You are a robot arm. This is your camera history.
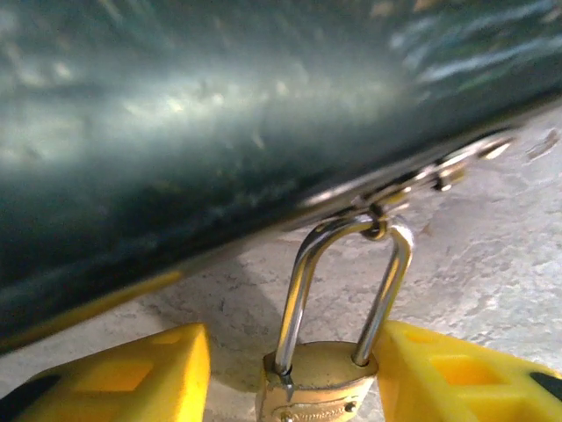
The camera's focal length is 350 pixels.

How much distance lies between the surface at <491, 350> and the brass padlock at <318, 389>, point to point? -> 39 mm
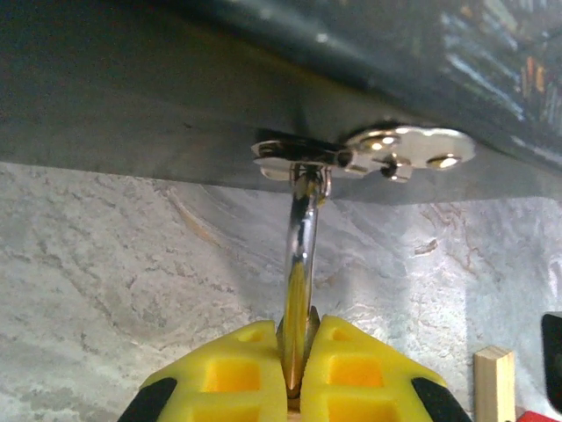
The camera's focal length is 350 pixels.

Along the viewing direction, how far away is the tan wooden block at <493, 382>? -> 215 mm
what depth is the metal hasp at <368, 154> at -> 61 mm
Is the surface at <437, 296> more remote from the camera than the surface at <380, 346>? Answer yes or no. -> Yes
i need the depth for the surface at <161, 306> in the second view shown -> 102 mm
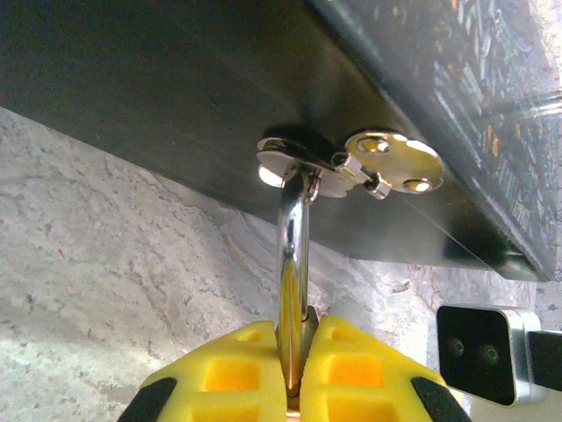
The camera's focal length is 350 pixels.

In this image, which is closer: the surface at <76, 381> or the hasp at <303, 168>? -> The hasp at <303, 168>
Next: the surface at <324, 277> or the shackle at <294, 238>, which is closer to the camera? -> The shackle at <294, 238>
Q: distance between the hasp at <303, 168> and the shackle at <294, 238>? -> 14 mm
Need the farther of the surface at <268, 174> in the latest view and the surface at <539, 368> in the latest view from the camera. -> The surface at <539, 368> in the latest view
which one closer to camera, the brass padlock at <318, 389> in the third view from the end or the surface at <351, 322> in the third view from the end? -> The brass padlock at <318, 389> in the third view from the end
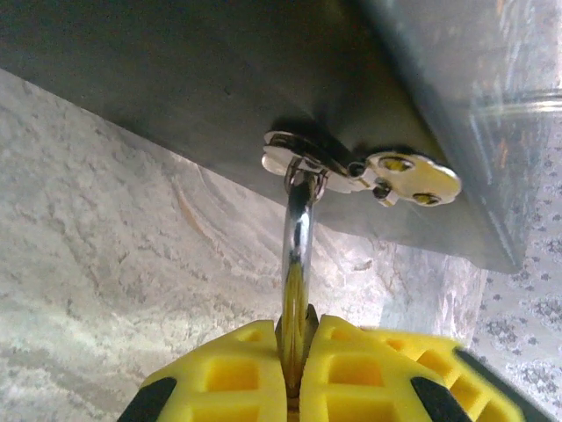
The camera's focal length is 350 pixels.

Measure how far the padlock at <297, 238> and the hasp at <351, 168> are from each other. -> 19 mm
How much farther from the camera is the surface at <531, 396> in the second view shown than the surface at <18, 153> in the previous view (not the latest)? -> 202 mm
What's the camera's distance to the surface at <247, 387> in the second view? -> 70 mm
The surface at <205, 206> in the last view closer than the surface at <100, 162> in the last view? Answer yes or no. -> No
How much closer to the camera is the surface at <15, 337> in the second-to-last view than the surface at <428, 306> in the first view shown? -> 40 mm
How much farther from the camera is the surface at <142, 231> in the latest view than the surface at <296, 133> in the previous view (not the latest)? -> 42 mm
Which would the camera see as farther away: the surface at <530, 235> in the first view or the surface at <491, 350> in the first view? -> The surface at <530, 235> in the first view
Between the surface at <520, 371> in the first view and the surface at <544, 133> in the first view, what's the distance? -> 136 mm
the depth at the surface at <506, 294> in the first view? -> 134 mm
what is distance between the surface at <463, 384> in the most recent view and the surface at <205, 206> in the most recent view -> 110 mm
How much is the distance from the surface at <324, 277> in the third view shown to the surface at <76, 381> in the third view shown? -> 109 mm
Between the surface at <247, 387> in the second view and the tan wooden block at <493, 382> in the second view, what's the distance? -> 213 mm
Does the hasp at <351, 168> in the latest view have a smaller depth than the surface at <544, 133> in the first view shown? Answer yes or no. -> Yes
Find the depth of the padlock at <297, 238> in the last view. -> 70 mm
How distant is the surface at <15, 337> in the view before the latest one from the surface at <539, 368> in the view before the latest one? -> 190 mm
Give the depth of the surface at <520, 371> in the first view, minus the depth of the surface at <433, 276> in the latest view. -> -284 mm
